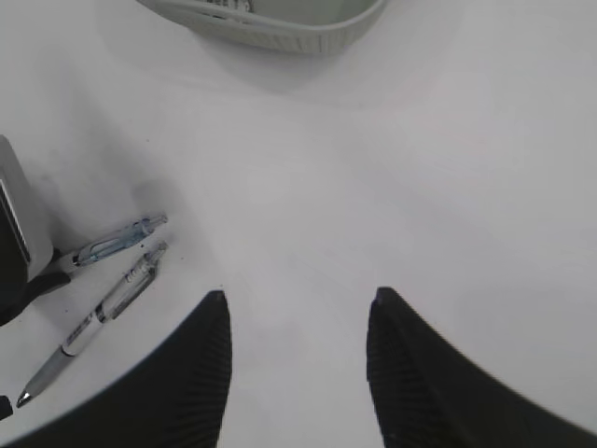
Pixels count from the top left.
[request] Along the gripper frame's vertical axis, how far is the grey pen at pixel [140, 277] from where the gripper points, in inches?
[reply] 3.6 in down
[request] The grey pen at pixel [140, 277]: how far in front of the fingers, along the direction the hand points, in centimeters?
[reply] around 15.5 cm
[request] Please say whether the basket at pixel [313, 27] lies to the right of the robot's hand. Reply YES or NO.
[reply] YES
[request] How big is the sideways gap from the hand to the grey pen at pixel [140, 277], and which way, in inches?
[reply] 3.9 in to the left
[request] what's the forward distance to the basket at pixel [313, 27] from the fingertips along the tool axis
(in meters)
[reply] around 0.115 m
